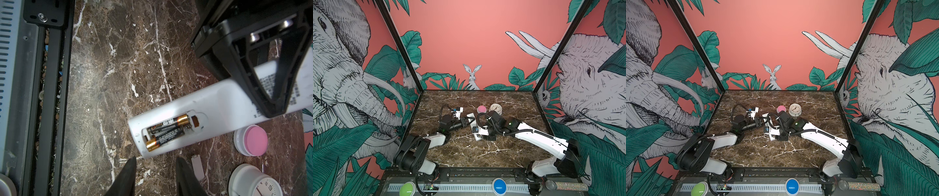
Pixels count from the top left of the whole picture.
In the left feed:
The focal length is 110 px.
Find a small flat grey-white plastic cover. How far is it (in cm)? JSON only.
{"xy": [197, 167], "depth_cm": 27.2}
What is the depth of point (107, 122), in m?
0.241
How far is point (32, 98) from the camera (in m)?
0.213
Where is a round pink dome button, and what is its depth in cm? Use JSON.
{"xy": [254, 141], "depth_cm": 28.2}
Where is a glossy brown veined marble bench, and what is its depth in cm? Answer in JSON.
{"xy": [118, 67], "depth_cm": 25.4}
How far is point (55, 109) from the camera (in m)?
0.223
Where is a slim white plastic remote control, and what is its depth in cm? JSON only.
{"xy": [223, 101], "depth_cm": 10.7}
